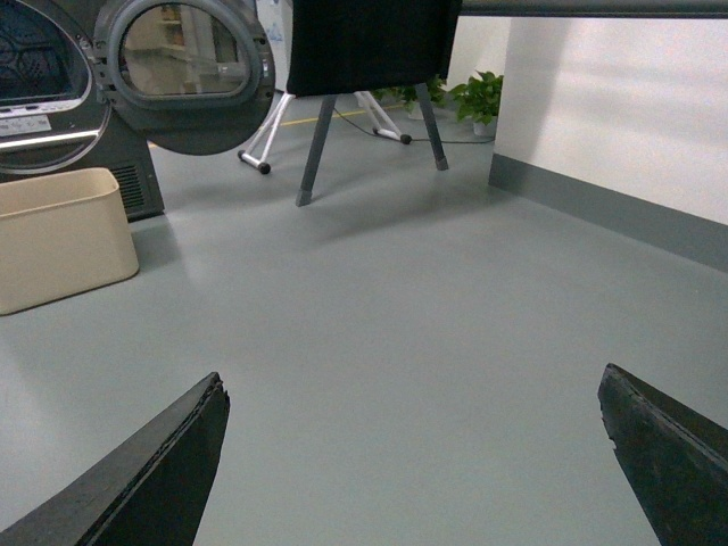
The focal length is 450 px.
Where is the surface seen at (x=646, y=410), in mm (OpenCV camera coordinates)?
(53, 25, 84)

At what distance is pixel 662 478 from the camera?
8.1 cm

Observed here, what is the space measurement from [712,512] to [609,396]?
0.027 m

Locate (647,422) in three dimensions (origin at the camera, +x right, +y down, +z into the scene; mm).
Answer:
(52, 27, 83)

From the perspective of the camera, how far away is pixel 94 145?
4.056 ft

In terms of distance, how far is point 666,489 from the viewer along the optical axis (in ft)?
0.264

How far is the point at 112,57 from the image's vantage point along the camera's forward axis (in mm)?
1129

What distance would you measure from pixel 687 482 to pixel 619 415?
0.018 meters

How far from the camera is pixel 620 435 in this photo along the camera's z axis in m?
0.091

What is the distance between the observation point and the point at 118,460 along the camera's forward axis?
7.3cm

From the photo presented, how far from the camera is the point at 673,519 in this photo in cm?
7.9

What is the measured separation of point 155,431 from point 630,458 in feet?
0.296

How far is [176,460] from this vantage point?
0.254 ft

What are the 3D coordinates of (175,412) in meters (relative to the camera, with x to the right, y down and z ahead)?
(-0.034, 0.024, 0.082)

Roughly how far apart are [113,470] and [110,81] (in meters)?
1.354

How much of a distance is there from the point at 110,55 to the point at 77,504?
4.451ft

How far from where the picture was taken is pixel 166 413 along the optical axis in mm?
82
